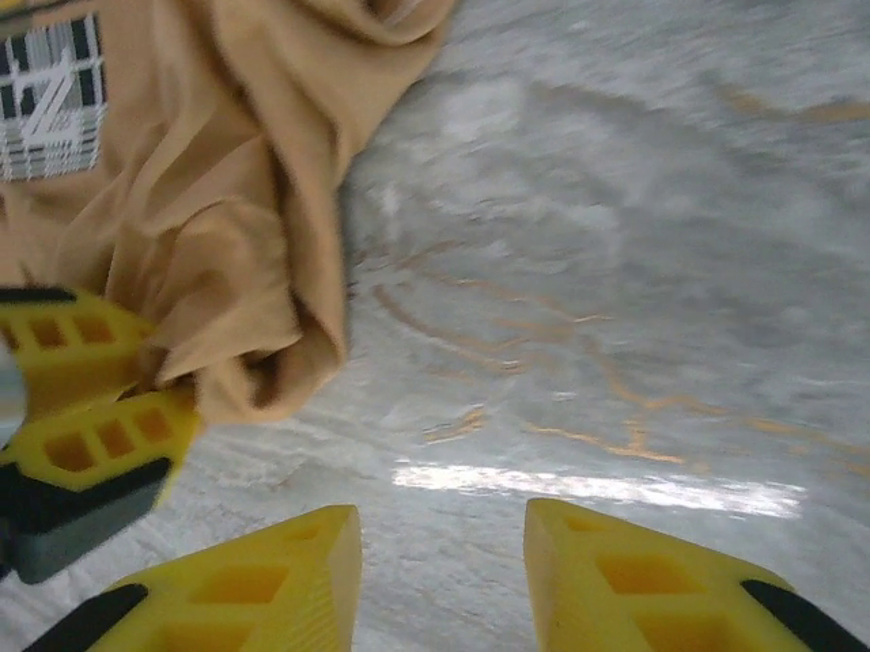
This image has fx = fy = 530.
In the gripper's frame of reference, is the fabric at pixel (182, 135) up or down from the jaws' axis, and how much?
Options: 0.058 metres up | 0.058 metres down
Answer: 0.058 metres up
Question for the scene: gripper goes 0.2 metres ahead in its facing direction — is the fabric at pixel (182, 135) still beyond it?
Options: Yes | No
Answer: No
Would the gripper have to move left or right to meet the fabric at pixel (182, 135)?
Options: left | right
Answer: left
